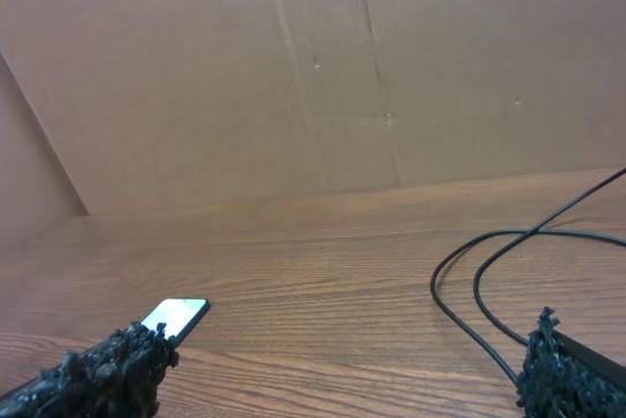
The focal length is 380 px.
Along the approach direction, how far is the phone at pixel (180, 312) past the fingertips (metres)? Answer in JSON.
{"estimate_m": 0.282}
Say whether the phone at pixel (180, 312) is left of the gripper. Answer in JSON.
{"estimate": true}
